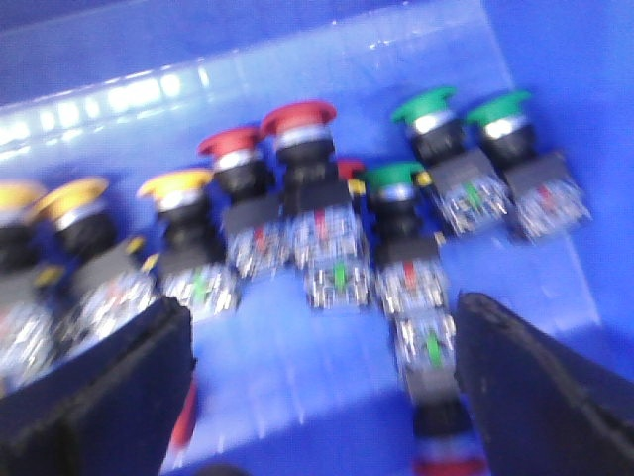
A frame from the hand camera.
How much left-right adjustment before the fingers are lined up with the red button at (307,113) in centimeters?
0.3 centimetres left

By how much should the gripper move forward to bring its tips level with the red button at (307,113) in centimeters?
roughly 13.6 centimetres

How far to the side of the end effector does the blue crate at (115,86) lie in centimeters?
11.1 centimetres left

If the end effector travels 40 centimetres straight along where it's pointed, does it stop short of the blue crate?
no

In the wrist camera's image, what's the vertical gap between the blue crate and the gripper's pointing direction in centimeters?
4.4 centimetres up

